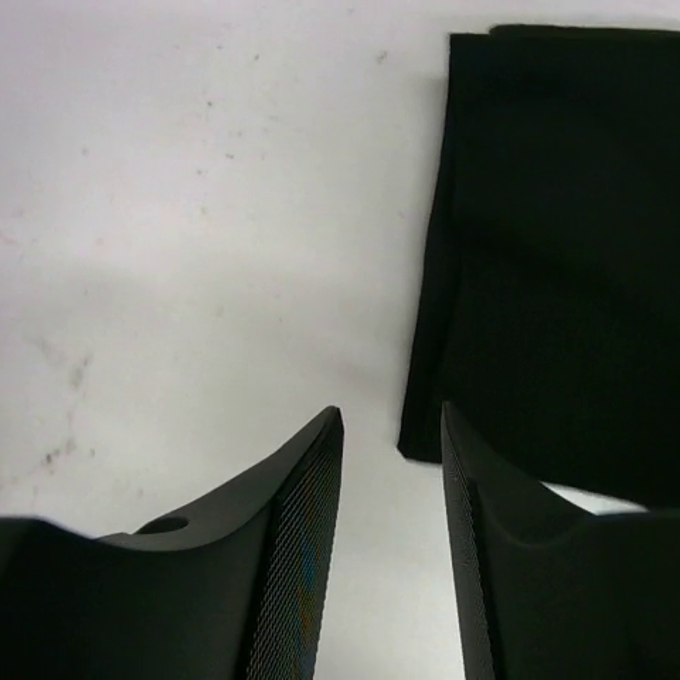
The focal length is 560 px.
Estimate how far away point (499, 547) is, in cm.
6.5
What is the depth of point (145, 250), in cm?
25.7
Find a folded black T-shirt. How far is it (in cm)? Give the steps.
Location: (648, 255)
Endpoints: (628, 498), (648, 31)
Span in the image = √((648 - 628)² + (498 - 31)²) = 467 px
Real span ≈ 17.7 cm
Depth = focal length × real span / span in the image = 560 × 17.7 / 467 = 21.2 cm
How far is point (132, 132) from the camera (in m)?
0.252
